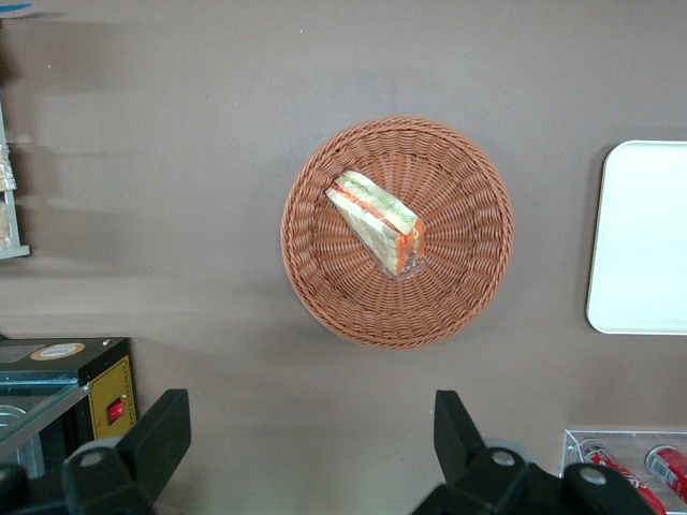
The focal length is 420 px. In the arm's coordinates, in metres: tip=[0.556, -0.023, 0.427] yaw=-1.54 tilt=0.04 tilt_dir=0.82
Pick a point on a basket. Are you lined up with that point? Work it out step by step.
Basket: pixel (415, 158)
Going straight down, the gripper lands at: (345, 260)
Error right in the picture ≈ 0.096 m
Error up in the picture ≈ 0.135 m
Picture right, in the arm's axes = (cos(yaw), sin(yaw)) = (cos(-1.54), sin(-1.54)) = (0.031, -1.000)
Picture up, in the arm's axes = (-sin(yaw), cos(yaw)) = (1.000, 0.031)
Move = error right · picture right + error up · picture up = 0.096 · (0.031, -1.000) + 0.135 · (1.000, 0.031) = (0.138, -0.092) m
Goal = tip + move = (0.556, -0.023) + (0.138, -0.092) = (0.694, -0.115) m
Distance to move = √(0.138² + (-0.092)²) = 0.166 m
Lined up (within 0.02 m)? 0.166 ≥ 0.02, so no
